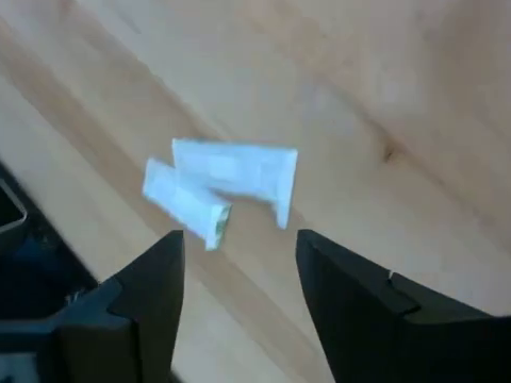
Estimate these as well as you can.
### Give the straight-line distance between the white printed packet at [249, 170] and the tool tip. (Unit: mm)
48

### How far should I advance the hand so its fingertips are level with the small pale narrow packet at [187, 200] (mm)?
63

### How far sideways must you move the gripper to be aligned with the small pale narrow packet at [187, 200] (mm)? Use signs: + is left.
24

